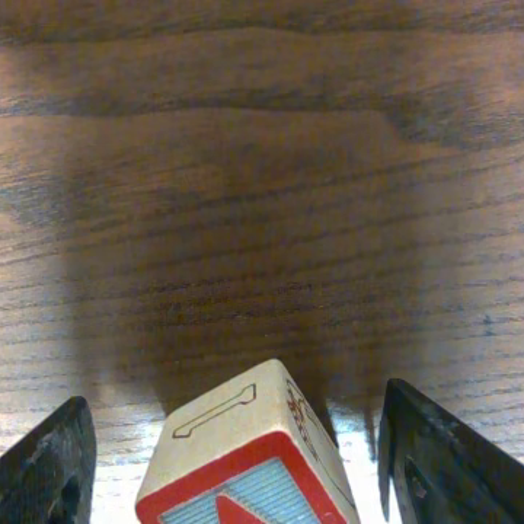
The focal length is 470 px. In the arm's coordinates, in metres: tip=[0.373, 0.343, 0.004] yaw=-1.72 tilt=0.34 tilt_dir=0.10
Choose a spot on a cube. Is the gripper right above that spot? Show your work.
Cube: at (245, 465)
Going straight down, the gripper lands at: (224, 433)
Offset right in the picture ≈ 0.005 m
Offset up in the picture ≈ 0.004 m
Picture right, in the arm's axes = (cos(yaw), sin(yaw)) = (cos(-1.72), sin(-1.72)) = (-0.149, -0.989)
Picture up, in the arm's axes = (-sin(yaw), cos(yaw)) = (0.989, -0.149)
Move = offset right × picture right + offset up × picture up = 0.005 × (-0.149, -0.989) + 0.004 × (0.989, -0.149) = (0.003, -0.006) m
Goal = tip + move = (0.373, 0.343) + (0.003, -0.006) = (0.376, 0.337) m
Length of the move = √(0.003² + (-0.006)²) = 0.007 m
Lined up (within 0.02 m)? 0.007 < 0.02, so yes
